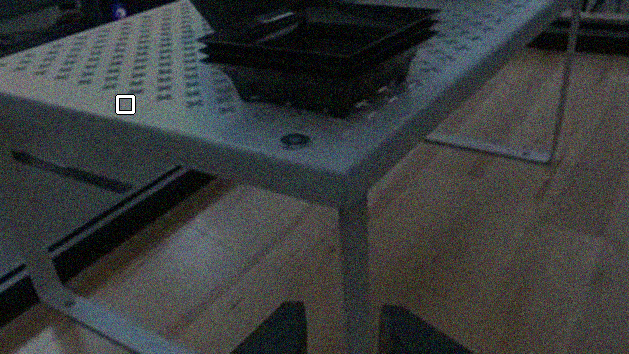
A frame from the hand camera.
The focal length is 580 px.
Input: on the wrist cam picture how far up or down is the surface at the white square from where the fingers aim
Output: up 25mm
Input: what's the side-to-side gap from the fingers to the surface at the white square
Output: left 81mm
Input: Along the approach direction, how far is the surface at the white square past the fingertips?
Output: 141mm
